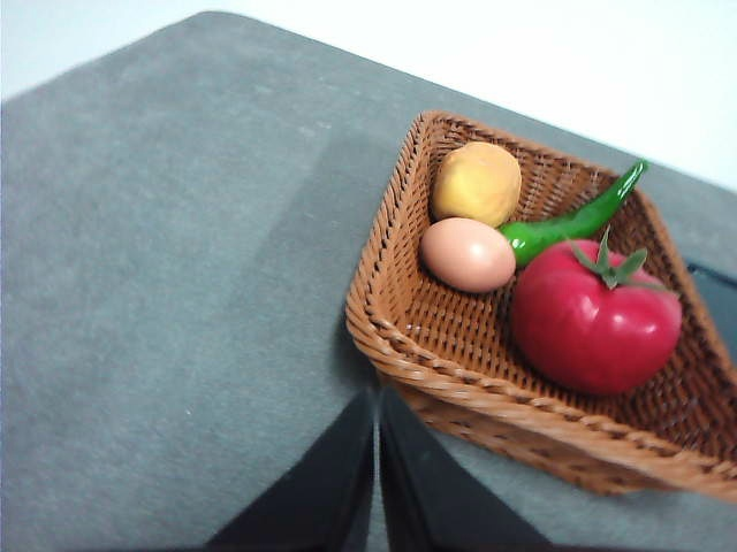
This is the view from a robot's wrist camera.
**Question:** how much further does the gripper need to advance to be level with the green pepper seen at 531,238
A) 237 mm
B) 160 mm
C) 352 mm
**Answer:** A

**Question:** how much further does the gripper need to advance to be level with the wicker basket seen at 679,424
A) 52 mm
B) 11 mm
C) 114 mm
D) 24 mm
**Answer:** C

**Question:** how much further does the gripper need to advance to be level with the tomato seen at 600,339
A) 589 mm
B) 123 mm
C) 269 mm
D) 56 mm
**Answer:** B

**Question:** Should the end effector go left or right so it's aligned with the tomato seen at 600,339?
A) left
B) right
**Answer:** B

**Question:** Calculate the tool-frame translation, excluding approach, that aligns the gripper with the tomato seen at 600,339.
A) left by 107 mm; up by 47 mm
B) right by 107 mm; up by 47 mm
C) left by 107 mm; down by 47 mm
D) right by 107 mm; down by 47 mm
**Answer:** D

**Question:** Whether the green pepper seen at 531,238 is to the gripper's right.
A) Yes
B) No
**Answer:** A

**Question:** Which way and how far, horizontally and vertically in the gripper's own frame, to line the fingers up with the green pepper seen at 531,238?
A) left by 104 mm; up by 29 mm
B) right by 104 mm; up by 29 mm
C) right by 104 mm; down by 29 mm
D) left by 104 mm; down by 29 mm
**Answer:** C

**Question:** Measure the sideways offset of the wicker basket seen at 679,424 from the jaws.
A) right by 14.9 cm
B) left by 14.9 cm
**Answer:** A

